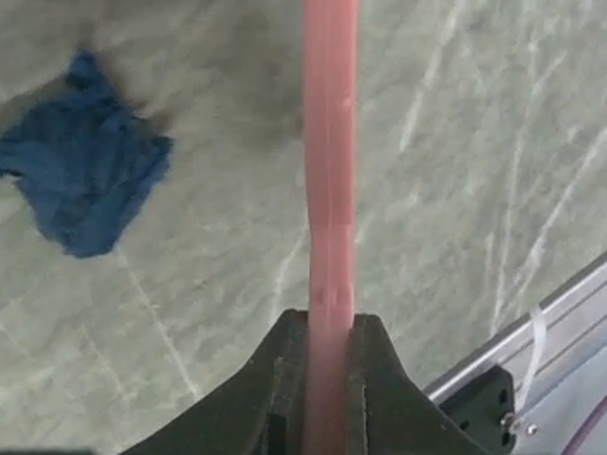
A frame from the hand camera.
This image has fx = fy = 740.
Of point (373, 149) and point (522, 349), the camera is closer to point (373, 149).
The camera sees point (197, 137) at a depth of 256mm.
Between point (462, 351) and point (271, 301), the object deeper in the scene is point (462, 351).
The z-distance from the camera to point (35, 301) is 244mm.
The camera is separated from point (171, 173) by 255mm.
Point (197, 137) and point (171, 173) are 15mm apart.
